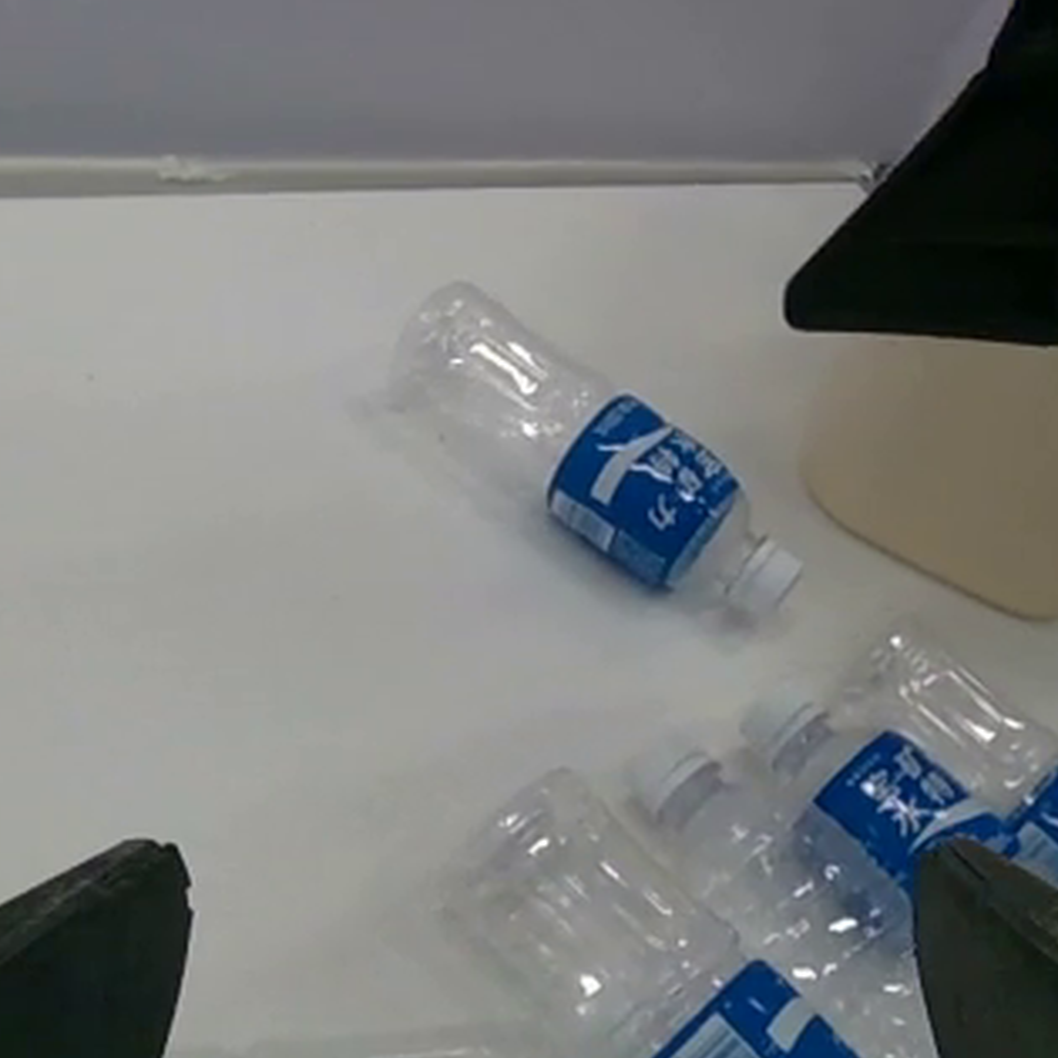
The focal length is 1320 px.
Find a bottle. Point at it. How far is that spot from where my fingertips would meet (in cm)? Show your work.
Where the fingertips would meet: pixel (548, 854), depth ≈ 14.9 cm
Bottle: pixel (542, 424), depth ≈ 63.1 cm
Forward = object depth − fingertip depth = 63.1 − 14.9 = 48.2 cm
Right of the fingertips ≈ -2.2 cm
Down from the fingertips ≈ -15.3 cm
Total distance = √(forward² + right² + down²) = √(48.2² + (-2.2)² + (-15.3)²) = 50.6 cm
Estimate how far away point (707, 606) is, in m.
0.607
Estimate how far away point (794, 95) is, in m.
0.901
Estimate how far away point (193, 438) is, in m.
0.560
